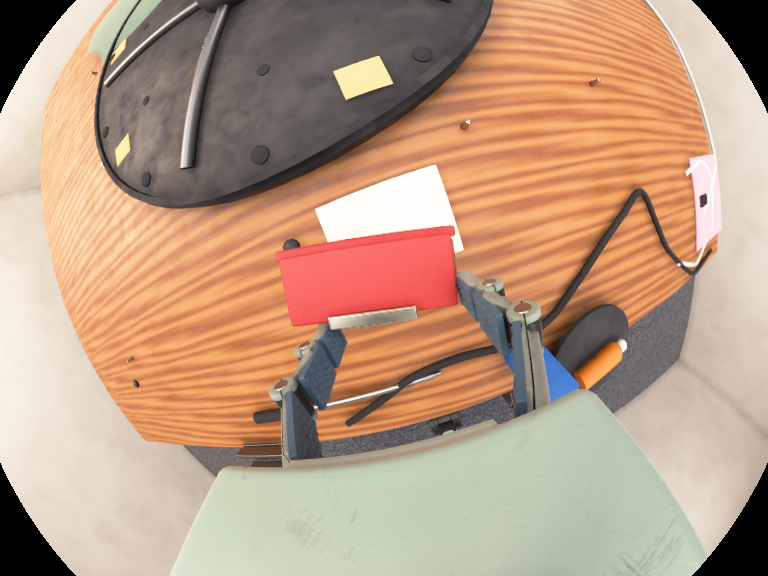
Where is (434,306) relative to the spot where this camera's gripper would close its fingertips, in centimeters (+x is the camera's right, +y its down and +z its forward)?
(2.4, -0.9, 0.2)

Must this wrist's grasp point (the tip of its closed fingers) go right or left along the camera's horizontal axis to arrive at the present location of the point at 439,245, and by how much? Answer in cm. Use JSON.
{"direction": "right", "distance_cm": 2.7}

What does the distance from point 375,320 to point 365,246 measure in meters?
0.05

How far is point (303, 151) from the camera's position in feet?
0.70

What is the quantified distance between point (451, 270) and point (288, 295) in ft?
0.37

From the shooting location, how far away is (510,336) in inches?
4.15

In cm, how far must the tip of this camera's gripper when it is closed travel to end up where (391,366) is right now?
17.7

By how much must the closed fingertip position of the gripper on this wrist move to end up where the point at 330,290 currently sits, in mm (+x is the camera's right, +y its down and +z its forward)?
(-46, -20, 1)

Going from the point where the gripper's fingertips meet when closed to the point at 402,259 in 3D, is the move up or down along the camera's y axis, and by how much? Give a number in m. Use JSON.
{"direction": "up", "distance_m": 0.040}

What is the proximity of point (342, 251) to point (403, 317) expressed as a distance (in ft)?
0.19

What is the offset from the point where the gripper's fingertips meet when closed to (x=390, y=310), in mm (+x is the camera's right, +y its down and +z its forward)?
(-6, -7, -3)

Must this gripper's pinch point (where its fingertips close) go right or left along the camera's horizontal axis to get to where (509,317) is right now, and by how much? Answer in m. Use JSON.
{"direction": "right", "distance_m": 0.044}

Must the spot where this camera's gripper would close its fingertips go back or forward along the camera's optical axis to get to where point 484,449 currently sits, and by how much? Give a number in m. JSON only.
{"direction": "back", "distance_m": 0.134}

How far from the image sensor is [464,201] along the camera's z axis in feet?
0.85

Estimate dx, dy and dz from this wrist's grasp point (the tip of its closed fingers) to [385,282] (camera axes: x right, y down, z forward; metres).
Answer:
(-0.009, -0.025, 0.000)

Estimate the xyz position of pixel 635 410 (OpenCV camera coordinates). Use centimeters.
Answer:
(220.9, 107.6, 125.0)

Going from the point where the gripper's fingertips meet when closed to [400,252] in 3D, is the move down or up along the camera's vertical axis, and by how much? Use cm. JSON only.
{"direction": "up", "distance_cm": 4.5}

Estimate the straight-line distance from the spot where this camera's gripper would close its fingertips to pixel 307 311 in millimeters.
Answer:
64

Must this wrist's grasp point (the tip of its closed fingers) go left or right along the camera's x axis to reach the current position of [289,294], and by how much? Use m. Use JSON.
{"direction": "left", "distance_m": 0.076}

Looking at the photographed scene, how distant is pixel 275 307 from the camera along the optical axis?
0.30 meters
